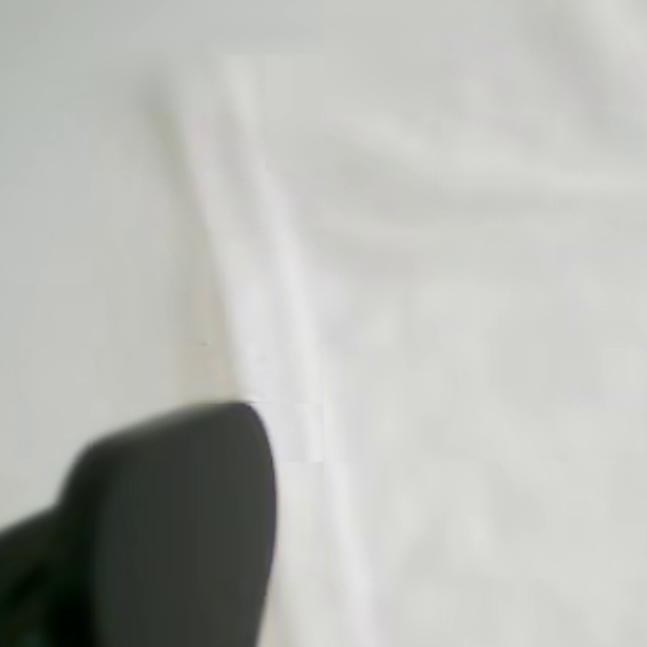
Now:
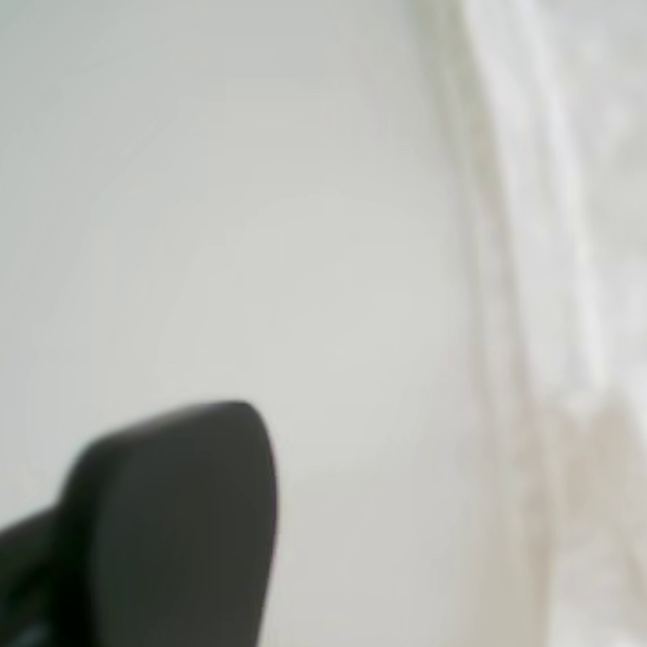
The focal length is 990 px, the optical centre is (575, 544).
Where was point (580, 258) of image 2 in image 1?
out of view
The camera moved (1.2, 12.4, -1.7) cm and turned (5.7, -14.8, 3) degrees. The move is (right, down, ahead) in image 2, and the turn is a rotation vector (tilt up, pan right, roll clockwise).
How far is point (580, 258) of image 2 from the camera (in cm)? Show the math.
In image 1: out of view, so can't triangulate
Depth by eye ≈ 24.1 cm
